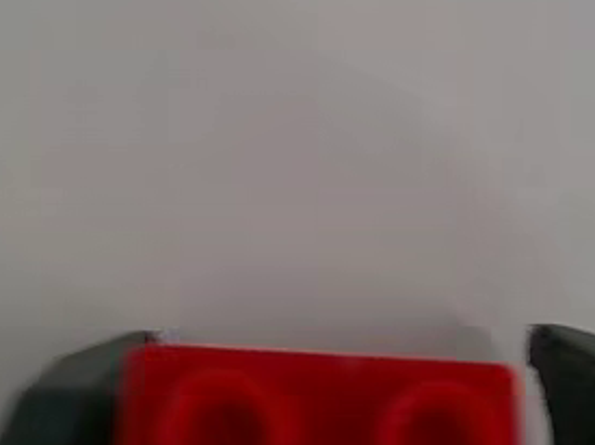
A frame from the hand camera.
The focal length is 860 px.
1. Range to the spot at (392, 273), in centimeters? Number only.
11.0
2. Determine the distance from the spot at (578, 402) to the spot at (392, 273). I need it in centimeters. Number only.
3.2
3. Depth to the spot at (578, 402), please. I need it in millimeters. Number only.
85
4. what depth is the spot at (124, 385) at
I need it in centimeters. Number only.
7.5
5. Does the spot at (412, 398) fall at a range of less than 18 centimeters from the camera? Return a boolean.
true
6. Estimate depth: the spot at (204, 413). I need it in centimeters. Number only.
7.4
